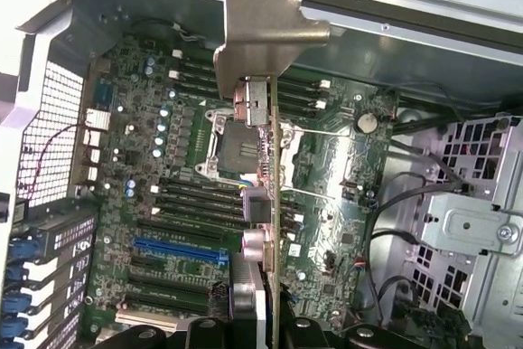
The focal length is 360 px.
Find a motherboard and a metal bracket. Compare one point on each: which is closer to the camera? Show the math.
Motherboard: pixel (174, 160), depth: about 36.5 cm
Metal bracket: pixel (465, 225), depth: about 29.5 cm
Compare the depths: 29.5 < 36.5
Closer: metal bracket
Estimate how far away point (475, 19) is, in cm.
36.9
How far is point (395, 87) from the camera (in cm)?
35.0
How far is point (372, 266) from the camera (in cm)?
39.3
